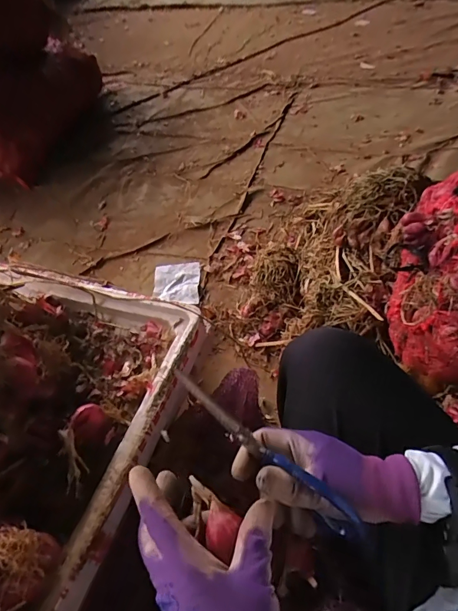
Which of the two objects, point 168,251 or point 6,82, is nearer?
point 168,251

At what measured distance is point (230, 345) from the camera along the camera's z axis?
37.72 inches

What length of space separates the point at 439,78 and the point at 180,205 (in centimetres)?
183.0

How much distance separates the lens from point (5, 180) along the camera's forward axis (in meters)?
1.423

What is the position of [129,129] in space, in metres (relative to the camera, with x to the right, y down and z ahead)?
(-0.422, -0.748, 1.680)

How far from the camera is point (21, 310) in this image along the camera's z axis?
1.609ft

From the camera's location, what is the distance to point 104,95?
177.2cm

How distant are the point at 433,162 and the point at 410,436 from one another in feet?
4.559

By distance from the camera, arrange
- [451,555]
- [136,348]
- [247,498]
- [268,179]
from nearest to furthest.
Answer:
[451,555]
[247,498]
[136,348]
[268,179]

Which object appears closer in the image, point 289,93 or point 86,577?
point 86,577

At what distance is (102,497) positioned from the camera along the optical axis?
1.263 ft

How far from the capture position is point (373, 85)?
2118 mm

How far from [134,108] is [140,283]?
1123mm

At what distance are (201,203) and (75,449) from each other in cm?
105.8

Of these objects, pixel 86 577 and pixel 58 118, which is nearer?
pixel 86 577

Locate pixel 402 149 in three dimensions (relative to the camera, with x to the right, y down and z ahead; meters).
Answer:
(0.700, -0.631, 1.597)

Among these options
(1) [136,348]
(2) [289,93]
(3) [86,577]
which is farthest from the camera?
(2) [289,93]

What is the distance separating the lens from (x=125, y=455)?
409 millimetres

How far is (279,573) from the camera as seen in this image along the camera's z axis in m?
0.443

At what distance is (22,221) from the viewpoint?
4.336ft

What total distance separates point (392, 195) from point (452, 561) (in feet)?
2.374

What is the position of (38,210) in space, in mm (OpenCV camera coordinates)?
(-664, -332, 1371)

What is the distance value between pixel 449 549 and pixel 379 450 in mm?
138
